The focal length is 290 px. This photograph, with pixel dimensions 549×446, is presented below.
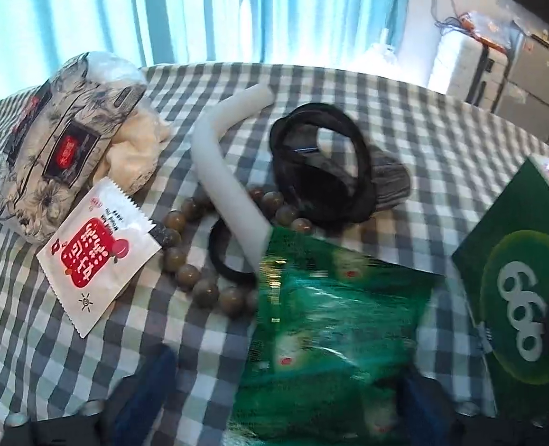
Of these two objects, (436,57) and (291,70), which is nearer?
(291,70)

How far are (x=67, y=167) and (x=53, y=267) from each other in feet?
0.18

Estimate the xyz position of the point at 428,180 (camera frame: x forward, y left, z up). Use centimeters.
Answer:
(16.5, -9.5, 3.0)

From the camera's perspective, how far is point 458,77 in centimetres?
103.8

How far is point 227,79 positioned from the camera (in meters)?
0.24

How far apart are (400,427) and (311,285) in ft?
0.20

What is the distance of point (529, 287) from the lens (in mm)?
70

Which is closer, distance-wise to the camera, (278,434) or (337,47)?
(278,434)

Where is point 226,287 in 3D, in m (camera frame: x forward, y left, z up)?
(0.122, 0.021, -0.027)

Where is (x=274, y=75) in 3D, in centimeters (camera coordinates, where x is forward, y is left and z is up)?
(23.4, 0.0, 13.0)

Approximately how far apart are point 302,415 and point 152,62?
4.005 ft

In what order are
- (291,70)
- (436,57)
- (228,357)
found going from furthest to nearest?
(436,57) > (291,70) > (228,357)

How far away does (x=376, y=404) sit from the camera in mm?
75

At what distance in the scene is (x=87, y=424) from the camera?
5.2 cm

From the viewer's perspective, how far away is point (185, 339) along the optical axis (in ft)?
0.35

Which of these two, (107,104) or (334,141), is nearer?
(107,104)

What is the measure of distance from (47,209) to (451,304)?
0.22 meters

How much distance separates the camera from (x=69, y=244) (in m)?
0.12

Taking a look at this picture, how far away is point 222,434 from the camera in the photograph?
0.08 metres

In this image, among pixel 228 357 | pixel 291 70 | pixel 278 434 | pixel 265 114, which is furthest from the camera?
pixel 291 70

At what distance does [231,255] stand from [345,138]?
0.11 m

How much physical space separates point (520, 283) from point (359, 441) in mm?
79

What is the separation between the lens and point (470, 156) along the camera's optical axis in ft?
0.61
